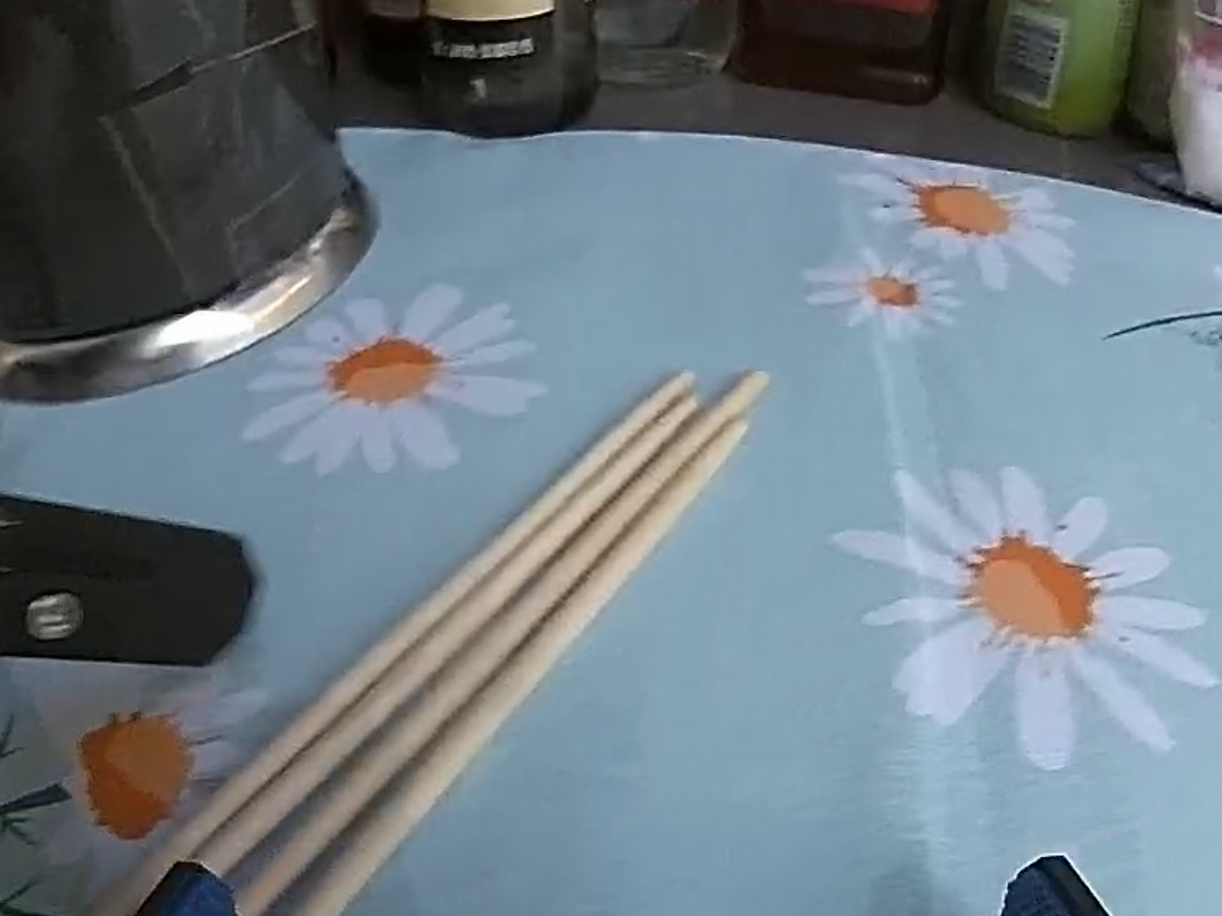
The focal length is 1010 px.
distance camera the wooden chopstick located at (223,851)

5.2 in

